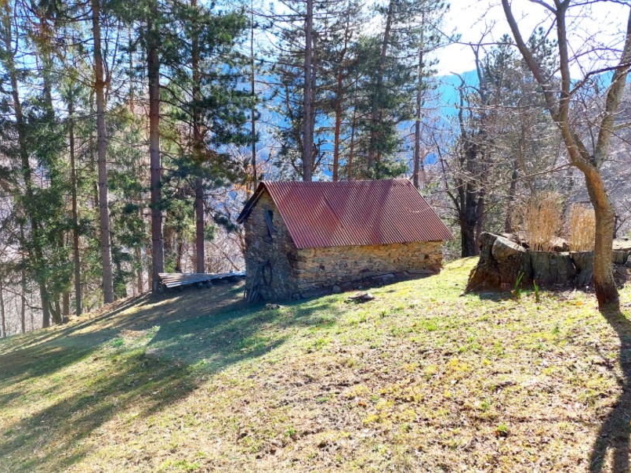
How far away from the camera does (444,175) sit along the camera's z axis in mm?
16656

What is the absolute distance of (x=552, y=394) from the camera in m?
4.07

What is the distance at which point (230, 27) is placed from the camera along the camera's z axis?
48.2 feet

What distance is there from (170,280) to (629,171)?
14.4 meters

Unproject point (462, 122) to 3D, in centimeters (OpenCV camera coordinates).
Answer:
(477, -372, 1430)

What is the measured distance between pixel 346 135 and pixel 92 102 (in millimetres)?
11408

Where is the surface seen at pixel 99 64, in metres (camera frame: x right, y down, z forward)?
(-6.79, -5.42, 13.83)

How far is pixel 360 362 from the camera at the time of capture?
19.2ft

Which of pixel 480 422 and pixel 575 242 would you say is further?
pixel 575 242

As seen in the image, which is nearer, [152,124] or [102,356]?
[102,356]

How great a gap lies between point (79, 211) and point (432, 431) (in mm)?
18910

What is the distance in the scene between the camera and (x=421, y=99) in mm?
20421

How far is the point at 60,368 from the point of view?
30.9 ft

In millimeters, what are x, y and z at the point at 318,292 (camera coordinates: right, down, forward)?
(86, 1524, 11938)

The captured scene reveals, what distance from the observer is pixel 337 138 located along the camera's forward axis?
791 inches

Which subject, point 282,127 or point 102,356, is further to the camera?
point 282,127

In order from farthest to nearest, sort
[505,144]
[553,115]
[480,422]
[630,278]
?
[505,144] → [630,278] → [553,115] → [480,422]

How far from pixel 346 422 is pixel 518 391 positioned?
5.68 feet

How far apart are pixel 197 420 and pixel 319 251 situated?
6.95 meters

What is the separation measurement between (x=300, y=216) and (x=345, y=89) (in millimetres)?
9496

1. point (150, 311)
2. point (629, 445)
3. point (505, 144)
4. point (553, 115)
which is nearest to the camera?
point (629, 445)

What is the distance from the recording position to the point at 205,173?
15859 mm

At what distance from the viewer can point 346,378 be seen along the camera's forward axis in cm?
553
